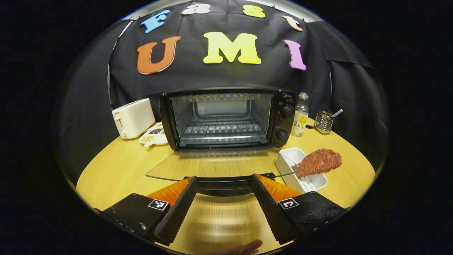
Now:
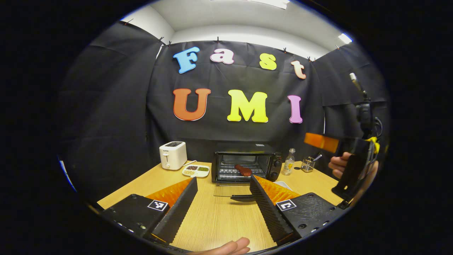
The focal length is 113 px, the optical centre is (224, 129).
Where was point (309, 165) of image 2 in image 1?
[326, 123]
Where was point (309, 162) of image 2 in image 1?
[326, 118]
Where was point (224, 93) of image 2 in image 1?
[198, 37]
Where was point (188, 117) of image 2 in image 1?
[153, 68]
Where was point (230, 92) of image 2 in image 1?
[206, 34]
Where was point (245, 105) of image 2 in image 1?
[228, 45]
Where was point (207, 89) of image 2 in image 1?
[176, 36]
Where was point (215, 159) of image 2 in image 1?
[166, 110]
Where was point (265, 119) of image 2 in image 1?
[257, 60]
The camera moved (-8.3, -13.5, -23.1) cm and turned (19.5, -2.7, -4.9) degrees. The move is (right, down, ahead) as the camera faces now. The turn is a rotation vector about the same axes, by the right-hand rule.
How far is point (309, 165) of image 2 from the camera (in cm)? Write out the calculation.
Same point in image 1: (326, 123)
Lens distortion: too large to triangulate
Depth by eye ≈ 53.8 cm
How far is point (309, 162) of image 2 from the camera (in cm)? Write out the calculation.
Same point in image 1: (326, 118)
Lens distortion: too large to triangulate
Depth by eye ≈ 54.4 cm
